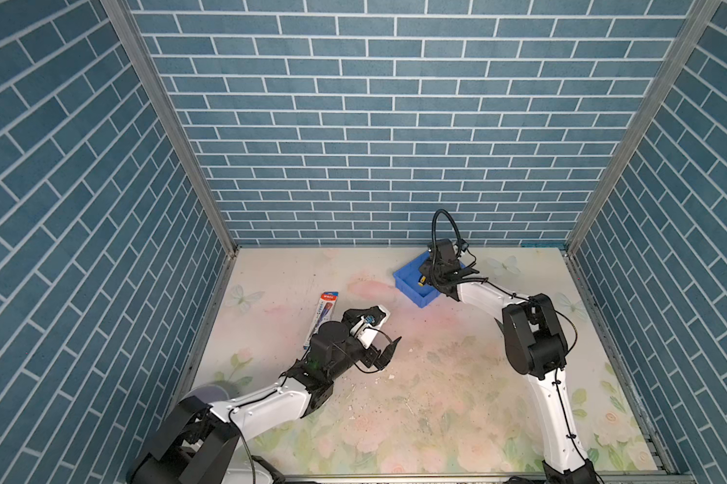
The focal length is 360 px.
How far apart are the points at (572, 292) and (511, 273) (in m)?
0.194
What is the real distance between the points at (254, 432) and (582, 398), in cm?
78.9
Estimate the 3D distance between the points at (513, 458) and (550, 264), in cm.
65.9
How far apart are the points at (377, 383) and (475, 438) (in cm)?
27.0
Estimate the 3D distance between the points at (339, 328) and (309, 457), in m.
0.354
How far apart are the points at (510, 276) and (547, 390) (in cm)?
57.7
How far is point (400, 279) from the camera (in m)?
1.080
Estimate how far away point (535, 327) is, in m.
0.683
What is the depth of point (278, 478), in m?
0.658
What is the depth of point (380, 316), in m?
0.707
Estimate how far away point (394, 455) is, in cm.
81.7
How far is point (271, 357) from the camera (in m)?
0.975
